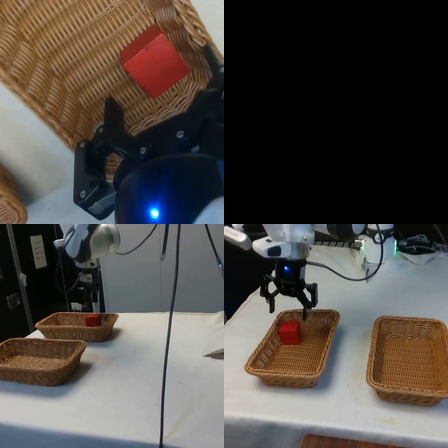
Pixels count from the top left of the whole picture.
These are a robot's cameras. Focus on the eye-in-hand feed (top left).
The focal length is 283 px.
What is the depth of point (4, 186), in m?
0.36
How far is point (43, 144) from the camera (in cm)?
39.7
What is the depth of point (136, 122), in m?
0.37
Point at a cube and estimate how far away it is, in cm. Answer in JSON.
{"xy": [154, 60], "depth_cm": 27.5}
